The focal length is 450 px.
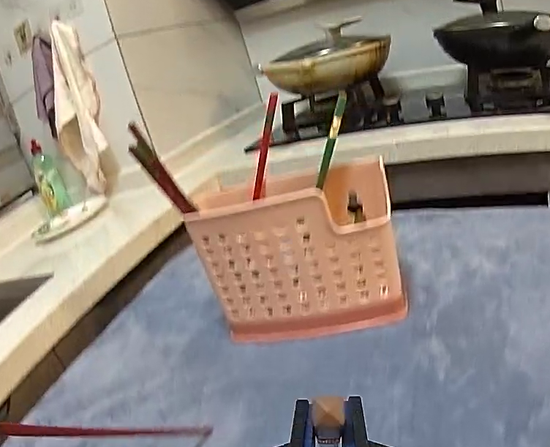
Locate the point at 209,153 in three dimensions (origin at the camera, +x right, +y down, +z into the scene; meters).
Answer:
(-0.170, -0.184, 1.165)

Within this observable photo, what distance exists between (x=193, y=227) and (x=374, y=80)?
2.877ft

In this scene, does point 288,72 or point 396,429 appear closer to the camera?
point 396,429

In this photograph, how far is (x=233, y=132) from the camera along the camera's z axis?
1292 millimetres

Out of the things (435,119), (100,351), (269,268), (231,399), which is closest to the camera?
(231,399)

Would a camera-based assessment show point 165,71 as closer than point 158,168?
No

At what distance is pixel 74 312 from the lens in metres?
0.60

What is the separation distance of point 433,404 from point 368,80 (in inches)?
37.67

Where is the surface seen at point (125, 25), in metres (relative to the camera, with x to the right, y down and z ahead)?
(-0.348, -0.461, 0.936)

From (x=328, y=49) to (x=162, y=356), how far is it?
0.77m

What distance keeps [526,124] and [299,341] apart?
1.895ft

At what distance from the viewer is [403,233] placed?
0.58m

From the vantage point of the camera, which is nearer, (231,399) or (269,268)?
(231,399)

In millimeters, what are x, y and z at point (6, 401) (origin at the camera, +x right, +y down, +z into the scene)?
(-349, 204, 472)

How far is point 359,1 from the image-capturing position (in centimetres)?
122.6

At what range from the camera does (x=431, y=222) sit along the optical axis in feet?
1.92

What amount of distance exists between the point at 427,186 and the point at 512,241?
32.8cm

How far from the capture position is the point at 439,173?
0.78m

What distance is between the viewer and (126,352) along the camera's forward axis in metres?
0.51

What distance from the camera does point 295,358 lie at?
0.41m

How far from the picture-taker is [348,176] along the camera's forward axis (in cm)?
42.8

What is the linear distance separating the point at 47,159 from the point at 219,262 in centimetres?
91.1

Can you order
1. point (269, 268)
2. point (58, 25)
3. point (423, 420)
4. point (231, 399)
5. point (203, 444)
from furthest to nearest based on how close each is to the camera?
1. point (58, 25)
2. point (269, 268)
3. point (231, 399)
4. point (203, 444)
5. point (423, 420)
